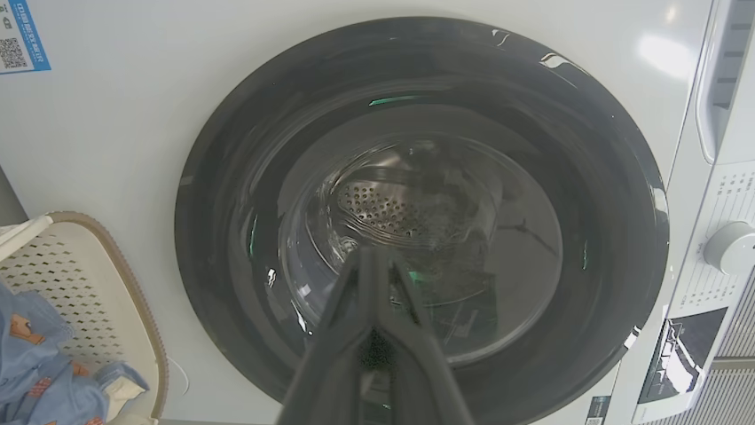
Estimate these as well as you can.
Q: width check, the control knob vs 1.1 inches: is it wider
(yes/no)
A: yes
Q: what is distance between the door and the control knob
In inches, please.
A: 6.8 inches
Q: Report the depth value at the door. In inches, please.
A: 15.1 inches
